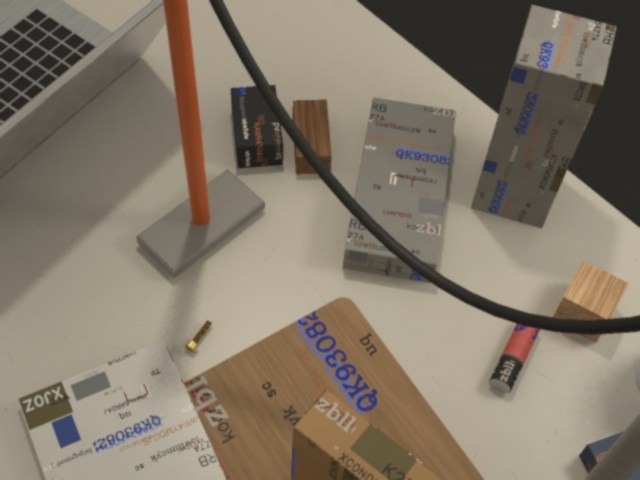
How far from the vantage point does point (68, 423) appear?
818 mm

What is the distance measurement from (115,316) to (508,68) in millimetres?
1432

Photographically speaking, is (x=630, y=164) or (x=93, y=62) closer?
(x=93, y=62)

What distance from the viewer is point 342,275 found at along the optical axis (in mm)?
919

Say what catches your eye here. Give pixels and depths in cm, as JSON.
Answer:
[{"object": "bolt", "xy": [199, 335], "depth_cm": 87.2}]

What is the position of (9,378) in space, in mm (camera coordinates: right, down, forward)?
(-270, 120, 852)

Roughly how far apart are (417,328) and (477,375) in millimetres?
68

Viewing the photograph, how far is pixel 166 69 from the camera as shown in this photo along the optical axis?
3.426 feet

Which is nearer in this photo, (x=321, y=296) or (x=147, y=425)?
(x=147, y=425)

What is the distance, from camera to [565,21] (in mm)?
812

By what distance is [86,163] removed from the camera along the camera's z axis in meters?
0.976

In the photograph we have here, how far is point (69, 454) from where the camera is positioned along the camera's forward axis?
80.4 cm

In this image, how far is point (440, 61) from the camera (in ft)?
6.948

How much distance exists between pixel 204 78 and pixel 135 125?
3.67 inches

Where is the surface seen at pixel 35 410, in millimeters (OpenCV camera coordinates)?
(-239, 143, 823)

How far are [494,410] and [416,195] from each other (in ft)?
0.699

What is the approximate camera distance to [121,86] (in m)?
1.030

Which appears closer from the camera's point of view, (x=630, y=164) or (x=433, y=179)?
(x=433, y=179)
